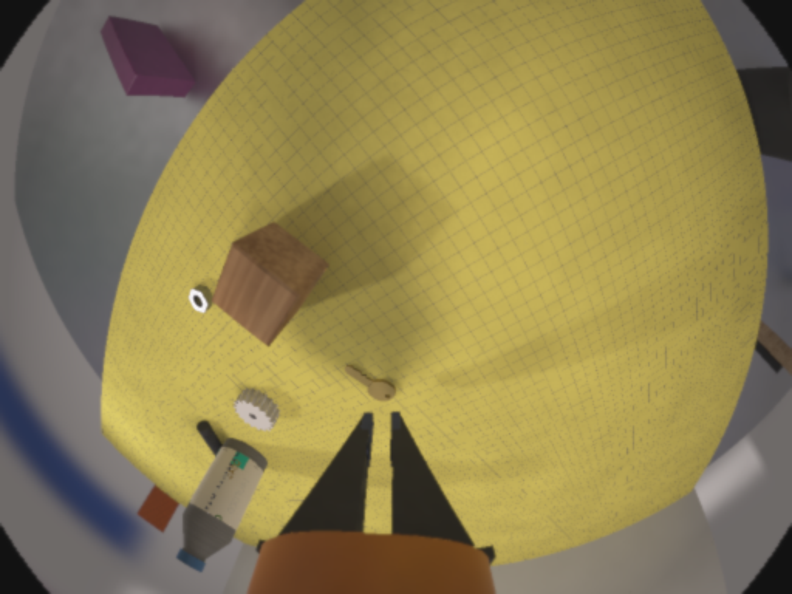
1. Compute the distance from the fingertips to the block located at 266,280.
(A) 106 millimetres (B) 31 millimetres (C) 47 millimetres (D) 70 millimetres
(A) 106 millimetres
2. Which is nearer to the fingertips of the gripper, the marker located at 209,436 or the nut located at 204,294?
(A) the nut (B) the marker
(A) the nut
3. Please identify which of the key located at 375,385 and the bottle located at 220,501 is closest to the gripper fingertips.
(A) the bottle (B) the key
(B) the key
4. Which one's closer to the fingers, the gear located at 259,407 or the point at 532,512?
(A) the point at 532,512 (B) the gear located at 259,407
(B) the gear located at 259,407
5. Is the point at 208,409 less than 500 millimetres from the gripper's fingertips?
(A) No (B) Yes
(B) Yes
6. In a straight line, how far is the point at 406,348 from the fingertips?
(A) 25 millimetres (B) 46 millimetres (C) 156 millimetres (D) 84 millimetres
(B) 46 millimetres
